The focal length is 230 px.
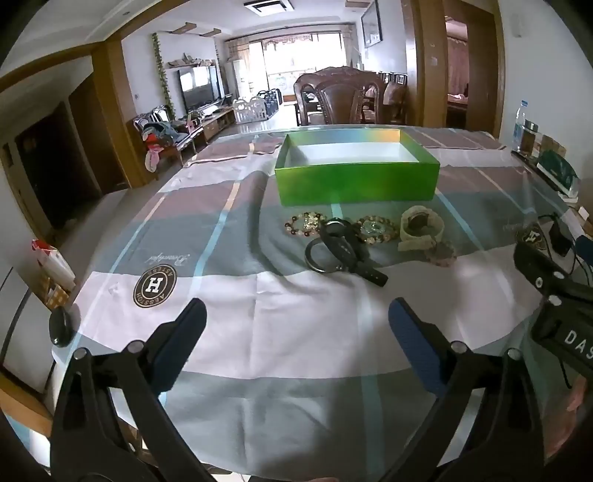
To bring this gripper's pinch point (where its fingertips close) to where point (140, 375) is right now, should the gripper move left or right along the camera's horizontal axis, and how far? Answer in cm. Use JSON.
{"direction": "left", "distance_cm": 4.6}

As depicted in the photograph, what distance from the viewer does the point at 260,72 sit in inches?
165.84

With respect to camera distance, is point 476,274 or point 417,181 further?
point 417,181

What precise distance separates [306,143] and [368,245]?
1.017ft

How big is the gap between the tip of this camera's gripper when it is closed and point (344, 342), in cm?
10.4

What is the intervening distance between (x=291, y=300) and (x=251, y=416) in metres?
0.12

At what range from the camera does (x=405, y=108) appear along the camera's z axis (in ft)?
6.70

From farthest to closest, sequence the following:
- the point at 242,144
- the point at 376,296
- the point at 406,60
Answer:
the point at 406,60, the point at 242,144, the point at 376,296

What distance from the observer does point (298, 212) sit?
32.5cm

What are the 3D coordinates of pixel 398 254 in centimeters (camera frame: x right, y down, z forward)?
(12.8, 2.5, 26.9)

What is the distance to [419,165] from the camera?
314mm

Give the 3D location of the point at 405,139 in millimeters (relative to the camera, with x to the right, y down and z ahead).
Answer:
(248, -219, 447)

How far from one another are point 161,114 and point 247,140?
274.7 cm

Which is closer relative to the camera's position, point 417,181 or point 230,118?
point 417,181

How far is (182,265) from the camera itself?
10.18 inches

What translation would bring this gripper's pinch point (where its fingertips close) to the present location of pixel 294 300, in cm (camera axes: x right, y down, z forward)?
(-0.2, 3.2, 9.8)

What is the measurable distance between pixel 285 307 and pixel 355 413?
127 mm

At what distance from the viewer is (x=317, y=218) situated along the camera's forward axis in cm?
31.7

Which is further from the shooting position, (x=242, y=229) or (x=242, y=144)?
(x=242, y=144)

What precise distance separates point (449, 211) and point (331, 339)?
30.0cm

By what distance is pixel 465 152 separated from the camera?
52.8 cm

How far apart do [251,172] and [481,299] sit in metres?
0.42

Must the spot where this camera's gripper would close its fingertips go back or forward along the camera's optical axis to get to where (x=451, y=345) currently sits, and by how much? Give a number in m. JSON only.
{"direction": "back", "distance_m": 0.069}

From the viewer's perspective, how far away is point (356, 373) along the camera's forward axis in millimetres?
174

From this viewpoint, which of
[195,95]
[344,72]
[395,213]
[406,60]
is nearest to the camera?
[395,213]

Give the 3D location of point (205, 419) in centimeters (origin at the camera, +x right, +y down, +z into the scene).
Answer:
(-8.0, 16.2, 13.9)

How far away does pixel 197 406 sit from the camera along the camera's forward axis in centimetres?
14.7
